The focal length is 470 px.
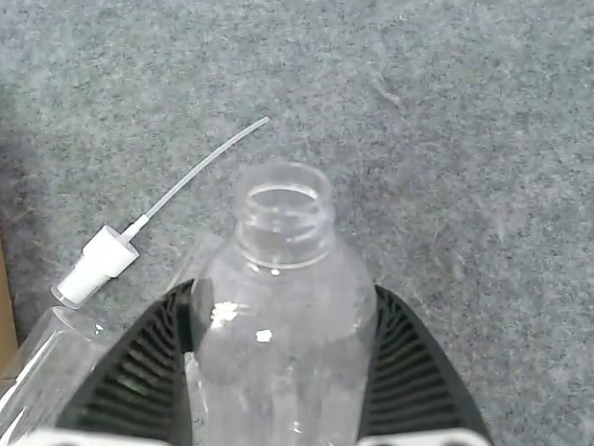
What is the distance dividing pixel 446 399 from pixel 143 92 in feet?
0.815

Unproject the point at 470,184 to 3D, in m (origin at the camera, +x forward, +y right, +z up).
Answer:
(0.246, 0.090, 0.020)

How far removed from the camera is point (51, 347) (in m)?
0.242

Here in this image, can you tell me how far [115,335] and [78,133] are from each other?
0.394 ft

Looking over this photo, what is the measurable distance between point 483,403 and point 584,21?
0.212 metres

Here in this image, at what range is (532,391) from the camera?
0.717 ft

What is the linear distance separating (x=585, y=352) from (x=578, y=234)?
0.183ft

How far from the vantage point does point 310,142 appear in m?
0.260

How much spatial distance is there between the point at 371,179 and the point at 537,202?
0.083 meters

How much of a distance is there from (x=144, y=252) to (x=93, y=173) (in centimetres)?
5.7

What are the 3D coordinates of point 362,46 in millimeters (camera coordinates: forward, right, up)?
(272, 38, 102)

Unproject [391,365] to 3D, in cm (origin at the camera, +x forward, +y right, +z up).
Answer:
(10.1, 2.0, -3.0)

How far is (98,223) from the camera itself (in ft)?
0.852

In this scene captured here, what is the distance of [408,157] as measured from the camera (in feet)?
0.830

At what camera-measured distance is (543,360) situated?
222 mm

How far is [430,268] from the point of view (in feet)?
0.779

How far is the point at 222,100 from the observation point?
0.891 ft

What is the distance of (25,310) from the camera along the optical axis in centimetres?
24.7
